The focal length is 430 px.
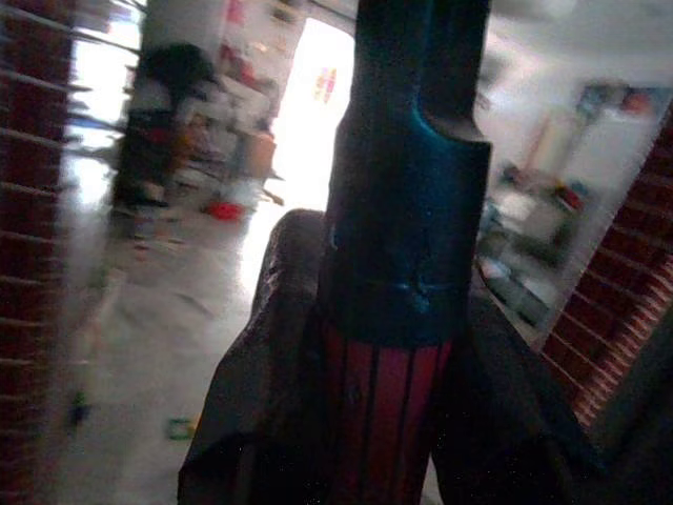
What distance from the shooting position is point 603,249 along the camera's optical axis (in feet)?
2.724

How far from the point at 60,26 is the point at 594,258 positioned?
35.59 inches

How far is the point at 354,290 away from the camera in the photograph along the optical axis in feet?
0.194

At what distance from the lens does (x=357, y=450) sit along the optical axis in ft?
0.218

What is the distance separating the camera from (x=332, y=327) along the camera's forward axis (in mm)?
62

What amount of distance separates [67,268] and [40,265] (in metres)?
0.024

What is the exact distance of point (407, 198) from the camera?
0.183ft

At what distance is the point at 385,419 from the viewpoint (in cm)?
6.4

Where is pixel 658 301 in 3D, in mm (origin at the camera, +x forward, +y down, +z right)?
(718, 85, 537)

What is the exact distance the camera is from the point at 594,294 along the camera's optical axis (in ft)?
2.698

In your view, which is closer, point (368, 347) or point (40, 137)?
point (368, 347)

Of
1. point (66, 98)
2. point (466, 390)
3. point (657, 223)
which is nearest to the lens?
point (466, 390)

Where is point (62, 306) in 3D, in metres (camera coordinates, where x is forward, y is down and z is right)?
(0.463, 0.061, -0.301)

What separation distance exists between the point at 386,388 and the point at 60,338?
20.99 inches

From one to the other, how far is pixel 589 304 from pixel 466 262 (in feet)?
2.959

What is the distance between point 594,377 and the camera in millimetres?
782

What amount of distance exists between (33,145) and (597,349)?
2.949 feet

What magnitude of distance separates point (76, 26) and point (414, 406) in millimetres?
428

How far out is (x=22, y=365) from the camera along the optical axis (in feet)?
1.532

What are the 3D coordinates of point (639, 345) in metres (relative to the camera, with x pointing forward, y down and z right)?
(0.728, 0.162, 0.512)

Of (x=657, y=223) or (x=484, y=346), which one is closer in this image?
(x=484, y=346)

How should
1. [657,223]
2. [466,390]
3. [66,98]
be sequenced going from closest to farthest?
[466,390] < [66,98] < [657,223]
